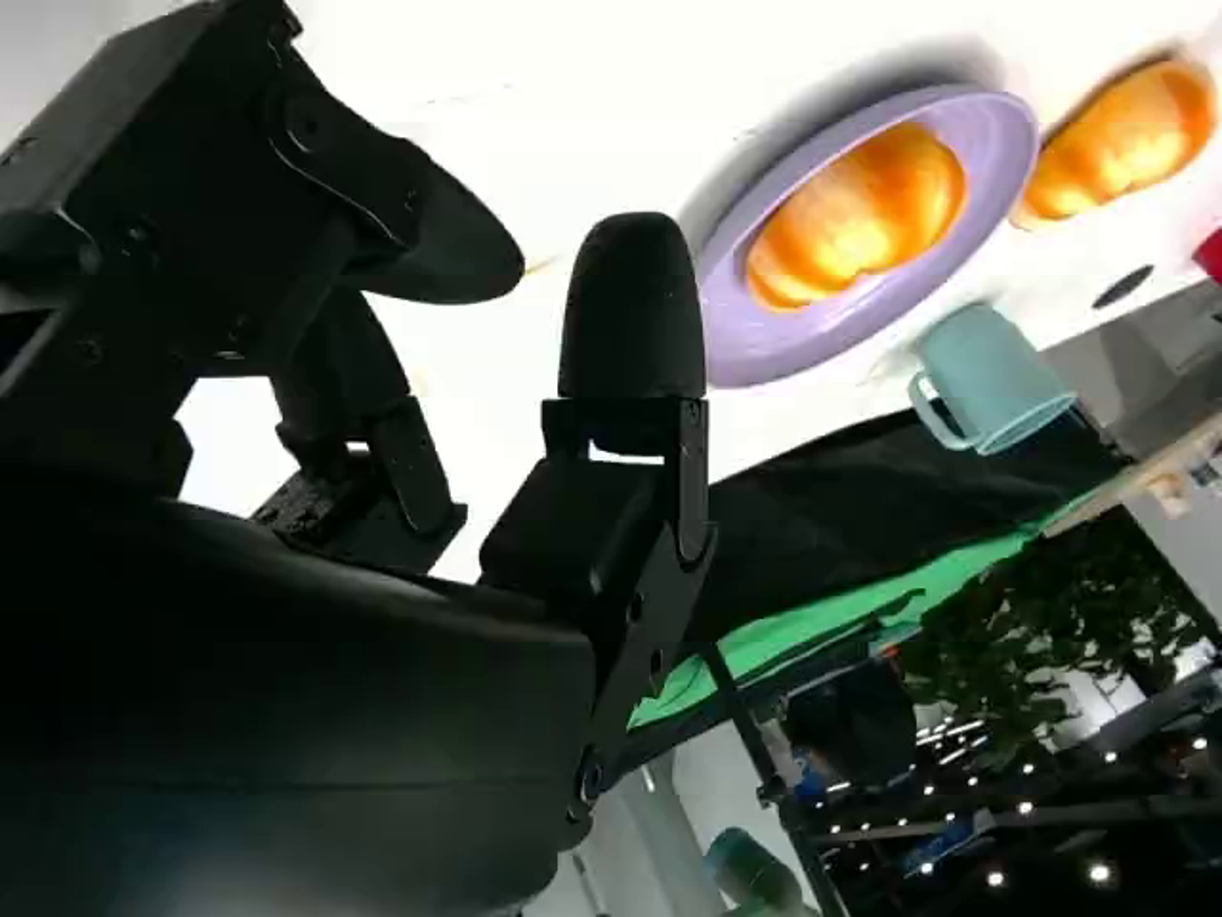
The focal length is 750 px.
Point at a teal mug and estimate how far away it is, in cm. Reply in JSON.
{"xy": [999, 390], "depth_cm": 52.7}
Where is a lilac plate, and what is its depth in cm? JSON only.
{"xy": [757, 344], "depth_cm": 42.7}
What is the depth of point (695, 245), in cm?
33.7
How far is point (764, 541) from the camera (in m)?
1.006
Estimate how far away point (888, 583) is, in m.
1.029
